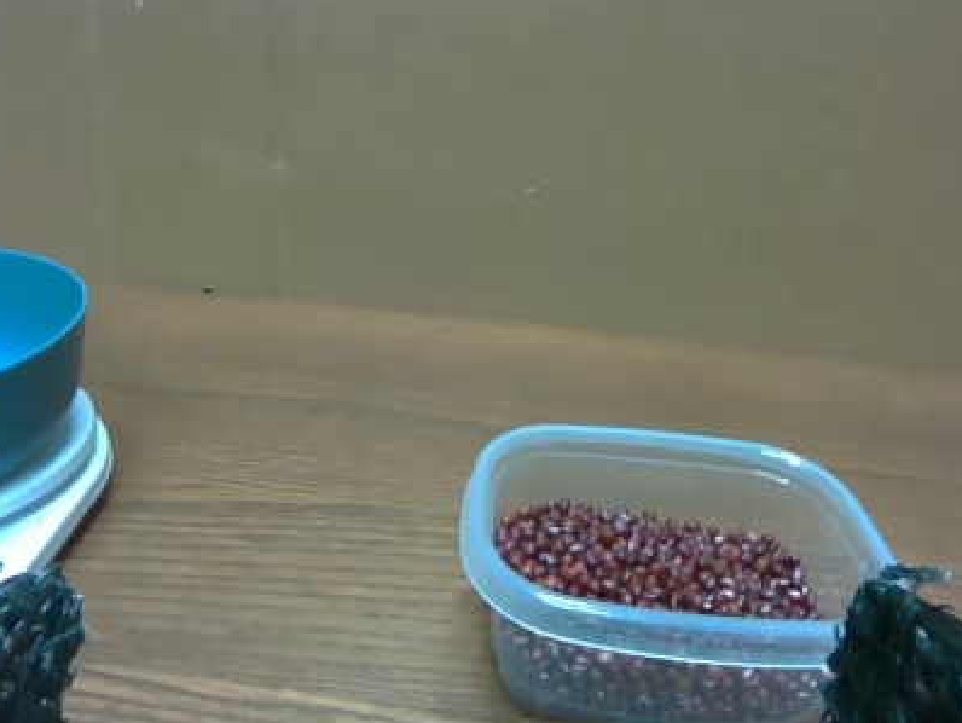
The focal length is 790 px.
### Which way, and how far, should the hand shift sideways to be centered on the beans near (651, 557)?
76 mm right

### 100 mm forward along the gripper axis — would that still leave it short of the beans near (651, 557)?
yes

